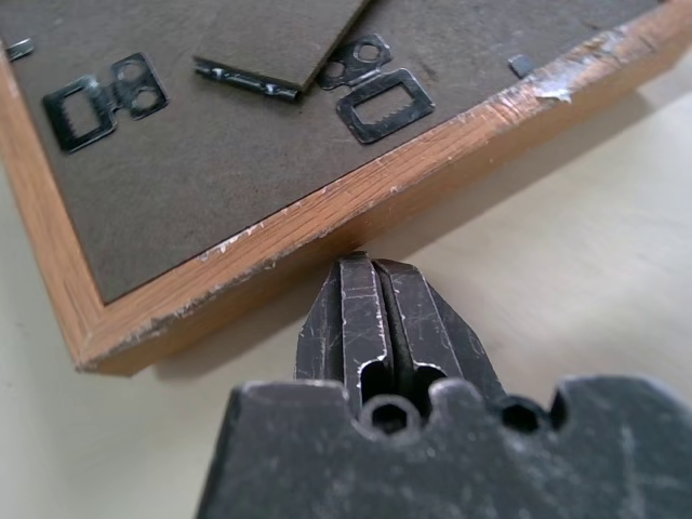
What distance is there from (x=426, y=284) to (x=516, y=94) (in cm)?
5.1

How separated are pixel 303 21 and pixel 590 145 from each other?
0.09m

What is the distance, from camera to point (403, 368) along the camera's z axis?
66 millimetres

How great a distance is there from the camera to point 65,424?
0.11 metres

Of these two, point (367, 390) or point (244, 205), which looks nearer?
point (367, 390)

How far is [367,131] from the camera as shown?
10.0 cm

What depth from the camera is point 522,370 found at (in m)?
0.10

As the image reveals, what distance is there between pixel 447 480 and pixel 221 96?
0.323ft

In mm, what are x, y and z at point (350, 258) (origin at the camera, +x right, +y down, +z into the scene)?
(2, 0, 96)

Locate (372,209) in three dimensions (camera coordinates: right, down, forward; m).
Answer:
(0.007, -0.011, 0.095)

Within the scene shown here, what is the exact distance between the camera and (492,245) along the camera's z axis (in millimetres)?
116

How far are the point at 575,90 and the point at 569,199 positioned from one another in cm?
3.3

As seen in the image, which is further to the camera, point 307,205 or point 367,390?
point 307,205

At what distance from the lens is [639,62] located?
10.1 centimetres

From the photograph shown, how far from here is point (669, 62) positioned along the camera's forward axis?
111mm

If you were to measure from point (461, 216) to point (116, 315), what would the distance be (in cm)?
9.0

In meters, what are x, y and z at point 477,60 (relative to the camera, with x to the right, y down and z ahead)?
(0.033, -0.049, 0.103)

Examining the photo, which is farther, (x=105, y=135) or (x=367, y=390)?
(x=105, y=135)

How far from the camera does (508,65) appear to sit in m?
0.10

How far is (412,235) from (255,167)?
1.82 inches

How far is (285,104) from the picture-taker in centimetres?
10.4
